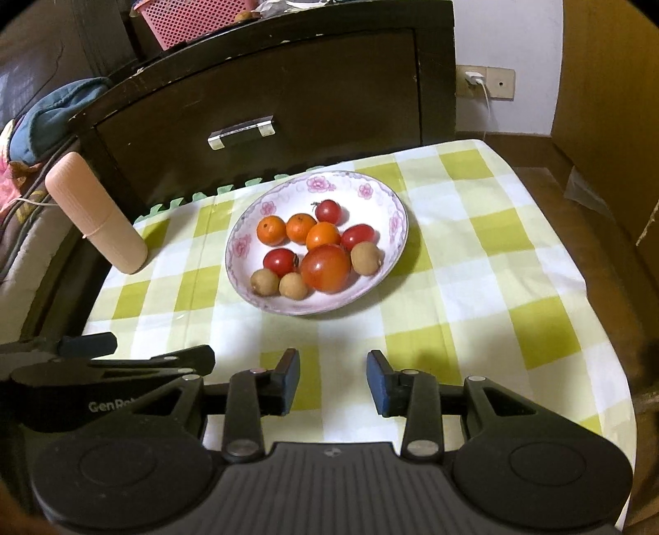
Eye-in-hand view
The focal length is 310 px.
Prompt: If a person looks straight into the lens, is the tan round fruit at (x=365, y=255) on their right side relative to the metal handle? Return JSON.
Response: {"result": "no"}

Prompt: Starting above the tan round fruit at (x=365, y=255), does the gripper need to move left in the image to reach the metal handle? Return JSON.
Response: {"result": "yes"}

